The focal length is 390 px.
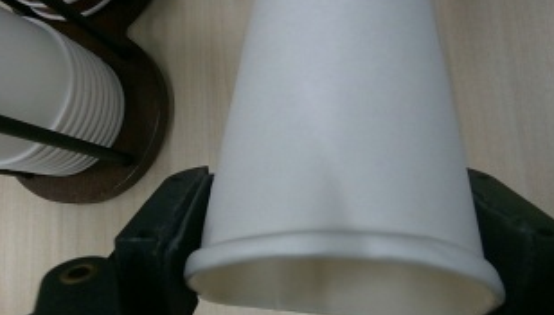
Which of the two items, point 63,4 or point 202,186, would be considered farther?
point 63,4

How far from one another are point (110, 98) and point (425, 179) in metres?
0.197

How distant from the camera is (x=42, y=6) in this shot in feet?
0.743

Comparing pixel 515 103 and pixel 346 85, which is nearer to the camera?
pixel 346 85

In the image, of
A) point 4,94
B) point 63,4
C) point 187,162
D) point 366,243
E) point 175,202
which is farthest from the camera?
point 187,162

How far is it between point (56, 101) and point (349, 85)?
16.3 cm

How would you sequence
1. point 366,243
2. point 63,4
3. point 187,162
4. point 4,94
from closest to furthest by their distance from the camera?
point 366,243 → point 4,94 → point 63,4 → point 187,162

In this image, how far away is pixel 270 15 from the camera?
0.080 metres

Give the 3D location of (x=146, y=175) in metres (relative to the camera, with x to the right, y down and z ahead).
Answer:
(-0.076, 0.011, 0.232)

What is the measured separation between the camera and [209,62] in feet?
0.774

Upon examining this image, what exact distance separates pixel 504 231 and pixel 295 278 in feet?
0.158

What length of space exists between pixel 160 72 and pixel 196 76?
0.024 metres

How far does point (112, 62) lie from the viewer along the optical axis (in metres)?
0.236

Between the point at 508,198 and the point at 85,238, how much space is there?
0.746 feet

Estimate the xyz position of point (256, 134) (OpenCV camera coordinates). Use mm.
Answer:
(-3, -4, 68)

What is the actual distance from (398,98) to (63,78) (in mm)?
171

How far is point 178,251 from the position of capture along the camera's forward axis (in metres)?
0.070

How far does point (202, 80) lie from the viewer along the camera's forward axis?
235 mm

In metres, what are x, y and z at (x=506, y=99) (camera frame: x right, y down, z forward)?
(0.119, -0.030, 0.196)

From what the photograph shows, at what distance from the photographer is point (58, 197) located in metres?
0.228

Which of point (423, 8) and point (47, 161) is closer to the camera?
point (423, 8)

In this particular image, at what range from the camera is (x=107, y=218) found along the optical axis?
0.232 m

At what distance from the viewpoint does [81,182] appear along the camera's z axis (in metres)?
0.226
